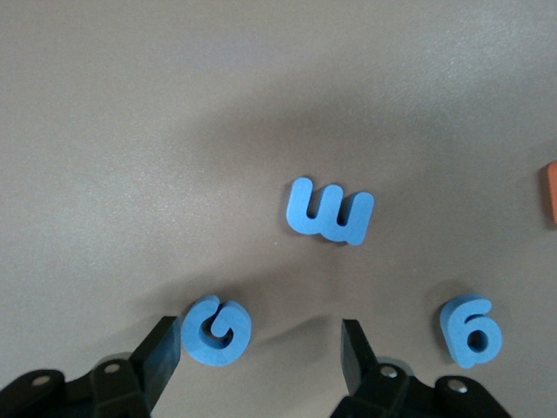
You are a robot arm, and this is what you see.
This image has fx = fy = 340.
If the camera were centred on the small blue letter seen at (219, 348) and should pan to centre the blue m-shaped letter seen at (324, 224), which pan direction would be an error, right or left?
(A) left (B) right
(A) left
If objects were handed over in order from the top of the image to the bottom, which of the blue m-shaped letter seen at (324, 224) or the small blue letter seen at (219, 348) would be handed over last?
(A) the small blue letter (B) the blue m-shaped letter
(A) the small blue letter
Were the blue m-shaped letter seen at (324, 224) and the small blue letter seen at (219, 348) swapped, would the camera then see the blue m-shaped letter seen at (324, 224) to the right or left of the small blue letter seen at (219, 348)?
(A) right (B) left
(B) left
